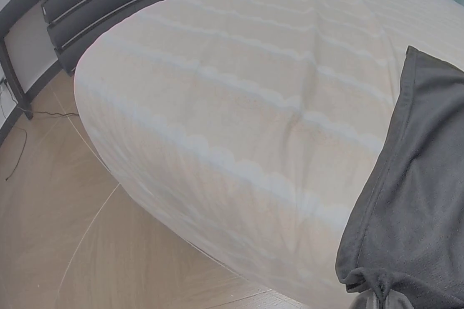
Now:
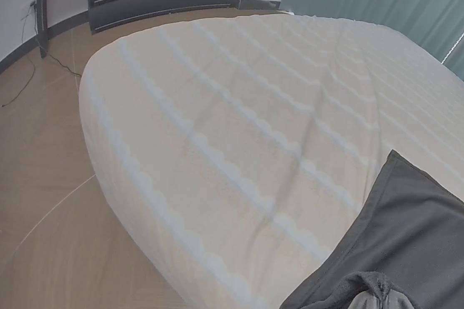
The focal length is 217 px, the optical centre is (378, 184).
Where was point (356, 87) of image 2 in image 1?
[350, 9]
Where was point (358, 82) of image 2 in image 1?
[351, 5]
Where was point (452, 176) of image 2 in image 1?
out of view
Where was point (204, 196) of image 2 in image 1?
[225, 112]
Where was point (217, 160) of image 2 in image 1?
[231, 81]
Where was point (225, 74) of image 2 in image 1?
[217, 22]
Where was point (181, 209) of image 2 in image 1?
[202, 131]
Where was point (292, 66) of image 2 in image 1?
[281, 4]
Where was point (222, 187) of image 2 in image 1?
[242, 100]
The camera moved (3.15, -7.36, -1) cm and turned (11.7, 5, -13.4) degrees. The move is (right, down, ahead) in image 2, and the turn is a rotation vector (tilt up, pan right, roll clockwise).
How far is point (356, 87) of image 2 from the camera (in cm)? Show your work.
Same point in image 1: (350, 9)
Lens distortion: too large to triangulate
Depth by eye: about 43.1 cm
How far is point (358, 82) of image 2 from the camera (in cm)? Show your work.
Same point in image 1: (351, 5)
Lens distortion: too large to triangulate
Depth by eye: about 45.0 cm
